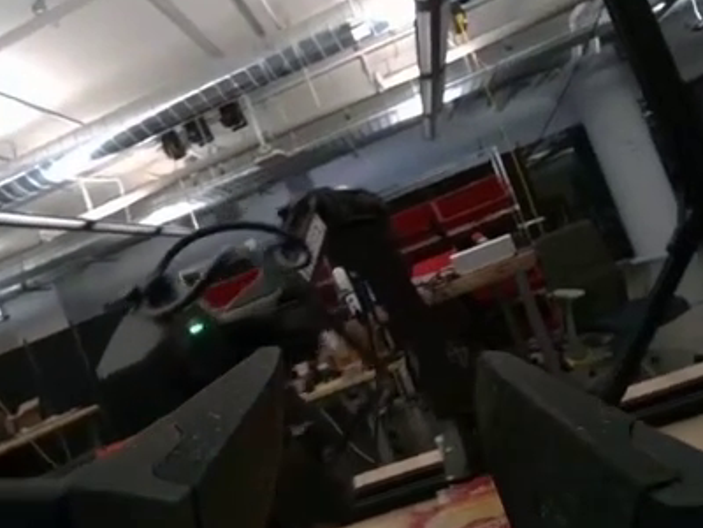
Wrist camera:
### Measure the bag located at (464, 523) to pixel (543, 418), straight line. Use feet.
2.1 ft

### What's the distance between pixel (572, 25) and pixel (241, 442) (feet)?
17.5 ft

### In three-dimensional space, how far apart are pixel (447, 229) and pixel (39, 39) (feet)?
9.5 ft

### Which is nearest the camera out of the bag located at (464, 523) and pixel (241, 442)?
pixel (241, 442)

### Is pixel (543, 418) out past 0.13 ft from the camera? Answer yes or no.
yes

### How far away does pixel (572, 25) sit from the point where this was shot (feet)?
15.4 ft

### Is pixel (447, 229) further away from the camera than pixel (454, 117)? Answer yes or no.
no

